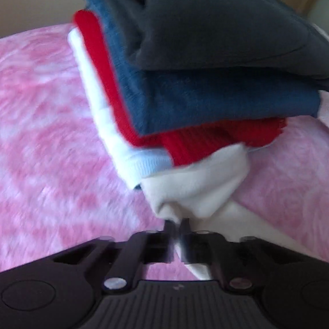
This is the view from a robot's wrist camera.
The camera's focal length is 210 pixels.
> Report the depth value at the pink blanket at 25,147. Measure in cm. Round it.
About 18 centimeters.
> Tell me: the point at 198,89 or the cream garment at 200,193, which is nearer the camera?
The point at 198,89.
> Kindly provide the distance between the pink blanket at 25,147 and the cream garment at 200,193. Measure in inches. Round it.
About 7 inches.
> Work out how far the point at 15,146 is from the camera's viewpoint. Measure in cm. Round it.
About 18 centimeters.
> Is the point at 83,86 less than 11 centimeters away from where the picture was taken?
Nope.
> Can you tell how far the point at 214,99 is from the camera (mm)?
About 131 millimeters.
